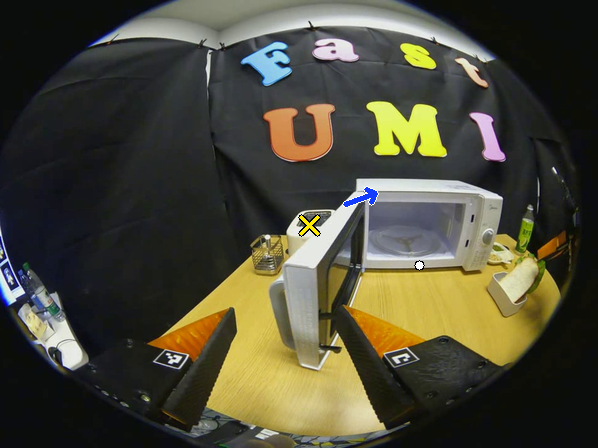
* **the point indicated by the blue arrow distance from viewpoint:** 16 in
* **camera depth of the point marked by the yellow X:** 19 in
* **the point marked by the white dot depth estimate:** 18 in
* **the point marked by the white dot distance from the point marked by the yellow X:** 13 in
